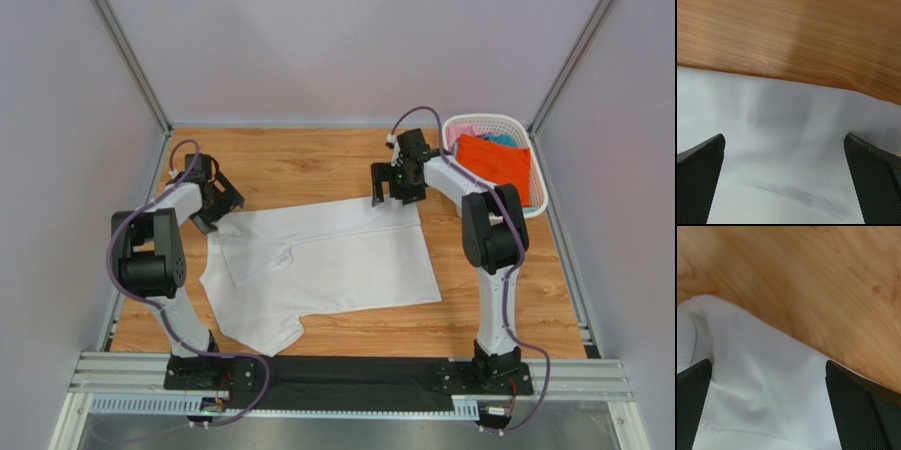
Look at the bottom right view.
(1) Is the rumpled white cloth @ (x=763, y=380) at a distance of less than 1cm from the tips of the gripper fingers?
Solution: Nope.
